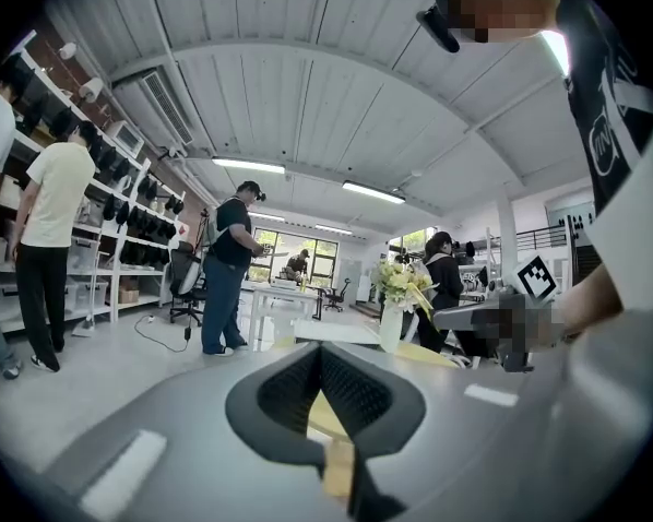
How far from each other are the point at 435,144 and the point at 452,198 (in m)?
1.710

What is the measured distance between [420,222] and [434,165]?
2.389 metres

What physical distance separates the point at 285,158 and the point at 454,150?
2817 millimetres

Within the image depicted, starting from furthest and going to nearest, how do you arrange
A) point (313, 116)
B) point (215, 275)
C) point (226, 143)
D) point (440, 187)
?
point (440, 187), point (226, 143), point (313, 116), point (215, 275)

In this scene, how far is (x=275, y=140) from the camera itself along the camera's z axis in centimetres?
225.7

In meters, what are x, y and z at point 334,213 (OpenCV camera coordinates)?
(0.258, -1.482, 5.000)

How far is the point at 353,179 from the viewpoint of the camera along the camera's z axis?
10.191 feet

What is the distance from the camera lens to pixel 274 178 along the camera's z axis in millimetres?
3409

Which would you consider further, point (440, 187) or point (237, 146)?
point (440, 187)

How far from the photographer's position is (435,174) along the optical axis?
8.102 feet

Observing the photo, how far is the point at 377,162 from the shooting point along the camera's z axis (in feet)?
8.297

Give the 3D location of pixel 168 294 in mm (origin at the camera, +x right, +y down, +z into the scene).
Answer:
(-2842, 602, 2230)

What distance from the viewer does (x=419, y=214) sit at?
4.077m

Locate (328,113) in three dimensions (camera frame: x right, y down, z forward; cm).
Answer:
(3.7, -191.5, 170.6)

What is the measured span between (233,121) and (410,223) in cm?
508.9

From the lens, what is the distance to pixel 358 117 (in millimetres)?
1720

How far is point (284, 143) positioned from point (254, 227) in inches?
137.01

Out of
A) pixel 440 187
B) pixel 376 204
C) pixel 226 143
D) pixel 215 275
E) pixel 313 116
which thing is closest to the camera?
pixel 215 275

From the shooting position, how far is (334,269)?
5.627 meters

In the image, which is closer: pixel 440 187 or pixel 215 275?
pixel 215 275

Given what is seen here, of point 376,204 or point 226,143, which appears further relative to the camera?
point 376,204

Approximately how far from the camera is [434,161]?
7.077ft

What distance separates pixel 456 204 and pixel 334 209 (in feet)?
10.493
